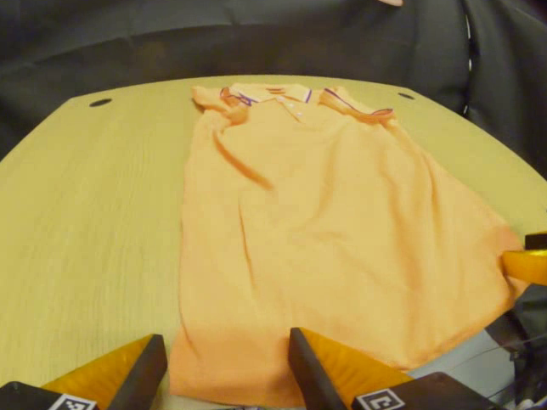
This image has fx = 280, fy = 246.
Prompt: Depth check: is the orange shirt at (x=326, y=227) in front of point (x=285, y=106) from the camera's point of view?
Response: yes

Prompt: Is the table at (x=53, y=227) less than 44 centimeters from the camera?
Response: yes

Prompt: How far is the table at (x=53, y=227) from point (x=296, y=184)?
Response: 269 millimeters

